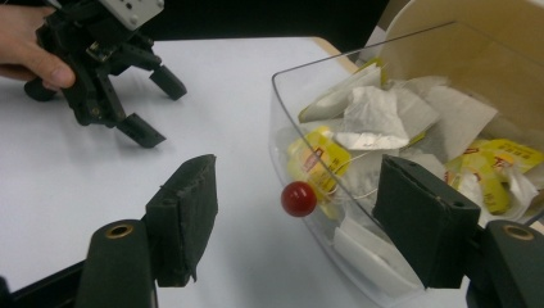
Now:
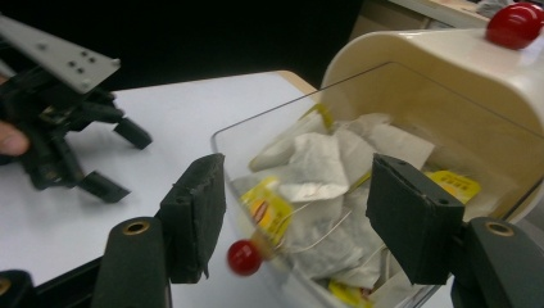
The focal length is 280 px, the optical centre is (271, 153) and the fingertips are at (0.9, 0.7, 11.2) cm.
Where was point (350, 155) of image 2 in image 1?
[406, 114]
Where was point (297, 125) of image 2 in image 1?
[352, 77]
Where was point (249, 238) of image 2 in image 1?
[304, 180]
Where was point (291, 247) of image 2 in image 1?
[344, 194]
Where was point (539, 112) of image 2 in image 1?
out of view
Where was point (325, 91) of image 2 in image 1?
[384, 45]
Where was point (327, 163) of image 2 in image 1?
[386, 116]
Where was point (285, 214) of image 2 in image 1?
[342, 161]
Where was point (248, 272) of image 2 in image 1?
[302, 213]
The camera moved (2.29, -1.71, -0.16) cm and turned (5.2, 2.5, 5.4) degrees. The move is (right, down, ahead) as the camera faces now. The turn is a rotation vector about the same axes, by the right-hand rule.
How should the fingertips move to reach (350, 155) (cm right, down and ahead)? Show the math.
In image 1: (406, 114)
Lens distortion: small
Corrected for the turn = (406, 114) rotated by (-5.2, -2.5, -5.4) degrees = (387, 129)
Disparity in x = 387 - 350 = 37 px
Pixels from centre = 387 - 271 = 116 px
Depth = (focal length * move right - pixels from centre * move ahead) / disparity = (280 * 2.29 - 116 * (-0.16)) / 37 = (641.2 - (-18.56)) / 37 = 659.76 / 37 = 17.8 cm
Right of the camera = (x - centre x) * depth / focal length = (350 - 271) * 17.8 / 280 = 5.0 cm
Down from the camera = (y - centre y) * depth / focal length = (155 - 153) * 17.8 / 280 = 0.1 cm
Offset = (right, down, depth) - fingertips = (5.0, 0.1, 17.8) - (0.9, 0.7, 11.2) = (4.1, -0.6, 6.6) cm
Would closing now pinch that exact spot? no
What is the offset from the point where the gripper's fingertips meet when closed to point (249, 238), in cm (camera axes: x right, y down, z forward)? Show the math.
In image 1: (304, 180)
Lens distortion: small
Corrected for the turn = (304, 180) rotated by (-5.2, -2.5, -5.4) degrees = (296, 203)
Disparity in x = 296 - 249 = 47 px
Pixels from centre = 296 - 271 = 25 px
Depth = (focal length * move right - pixels from centre * move ahead) / disparity = (280 * 2.29 - 25 * (-0.16)) / 47 = (641.2 - (-4)) / 47 = 645.2 / 47 = 13.7 cm
Right of the camera = (x - centre x) * depth / focal length = (249 - 271) * 13.7 / 280 = -1.1 cm
Down from the camera = (y - centre y) * depth / focal length = (238 - 153) * 13.7 / 280 = 4.2 cm
Offset = (right, down, depth) - fingertips = (-1.1, 4.2, 13.7) - (0.9, 0.7, 11.2) = (-2.0, 3.5, 2.5) cm
Would closing now pinch that exact spot? no
